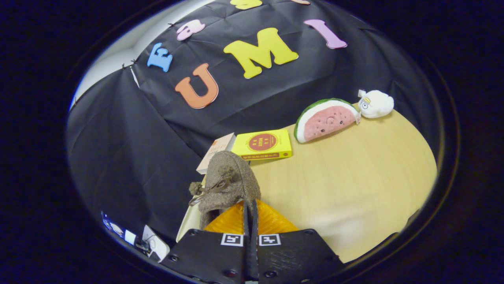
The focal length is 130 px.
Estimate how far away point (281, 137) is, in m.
0.561
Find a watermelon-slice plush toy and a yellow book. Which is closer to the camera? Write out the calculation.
Watermelon-slice plush toy: pixel (329, 114), depth ≈ 42.9 cm
Yellow book: pixel (261, 145), depth ≈ 54.4 cm
Comparison: 42.9 < 54.4
Closer to the camera: watermelon-slice plush toy
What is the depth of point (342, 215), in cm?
22.2
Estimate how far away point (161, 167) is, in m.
0.757
